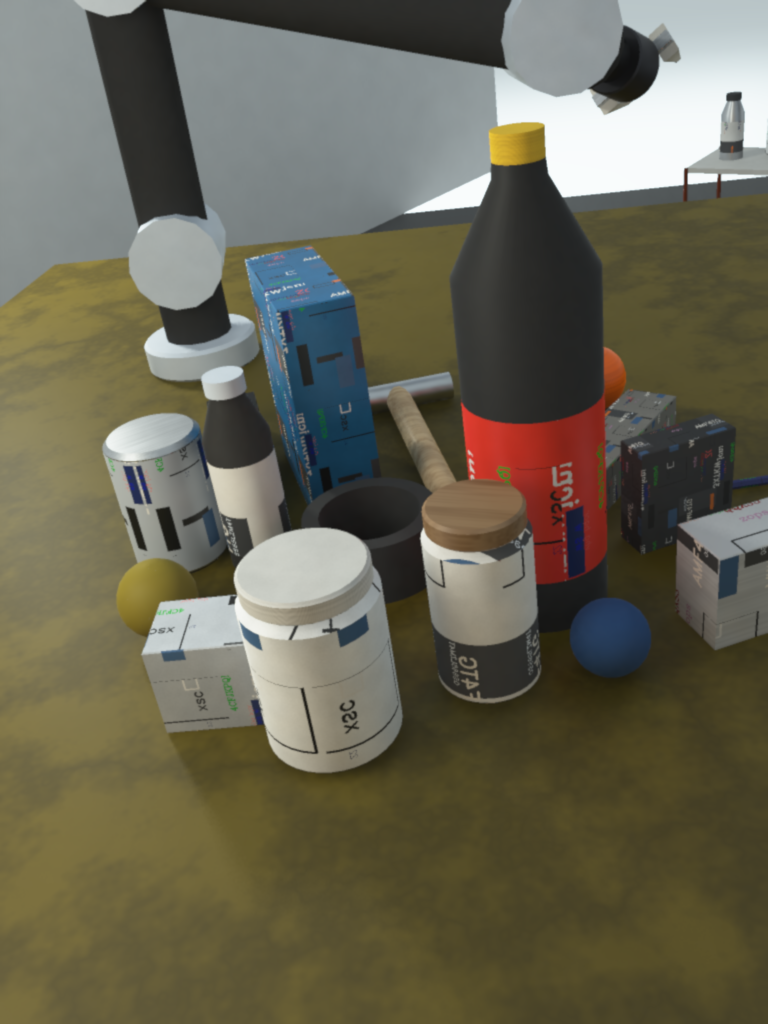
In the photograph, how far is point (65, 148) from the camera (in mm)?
3533

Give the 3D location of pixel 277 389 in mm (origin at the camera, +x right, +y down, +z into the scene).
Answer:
(-91, -105, 839)

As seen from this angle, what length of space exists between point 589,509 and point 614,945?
0.259 meters

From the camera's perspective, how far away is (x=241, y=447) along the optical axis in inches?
27.60

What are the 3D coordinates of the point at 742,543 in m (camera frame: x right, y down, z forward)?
(0.215, 0.019, 0.589)

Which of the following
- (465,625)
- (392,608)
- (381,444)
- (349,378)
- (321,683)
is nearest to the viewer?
(321,683)

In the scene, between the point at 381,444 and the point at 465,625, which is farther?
the point at 381,444

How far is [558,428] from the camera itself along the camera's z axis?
1.881 ft

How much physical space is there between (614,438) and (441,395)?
0.229m

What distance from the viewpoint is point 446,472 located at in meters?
0.804

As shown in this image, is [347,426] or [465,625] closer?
[465,625]

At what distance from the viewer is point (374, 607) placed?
0.529 meters

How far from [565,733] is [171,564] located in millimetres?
294

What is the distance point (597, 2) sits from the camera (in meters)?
0.829

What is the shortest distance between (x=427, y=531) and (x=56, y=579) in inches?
14.70

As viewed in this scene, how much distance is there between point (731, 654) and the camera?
0.609 m

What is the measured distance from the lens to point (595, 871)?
1.598 feet
